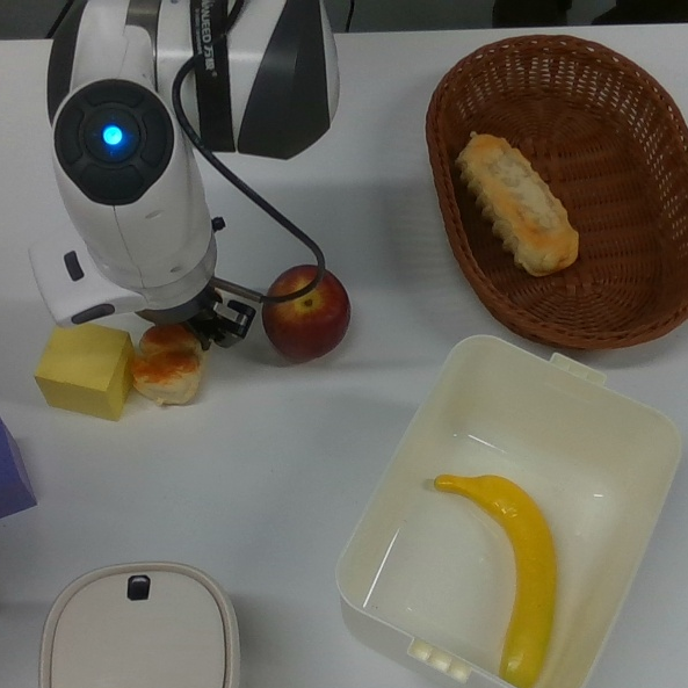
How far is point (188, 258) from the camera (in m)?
0.69
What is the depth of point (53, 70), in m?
0.65
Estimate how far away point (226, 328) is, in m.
0.84
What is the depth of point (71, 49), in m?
0.64
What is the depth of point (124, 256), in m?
0.65
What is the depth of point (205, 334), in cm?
88.1
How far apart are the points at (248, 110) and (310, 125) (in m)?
0.04
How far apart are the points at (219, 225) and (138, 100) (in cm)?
16.8
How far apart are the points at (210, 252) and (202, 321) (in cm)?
14.7
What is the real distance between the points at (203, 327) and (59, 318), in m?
0.17
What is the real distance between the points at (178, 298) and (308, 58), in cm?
19.3
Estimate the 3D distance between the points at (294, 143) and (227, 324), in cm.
21.0
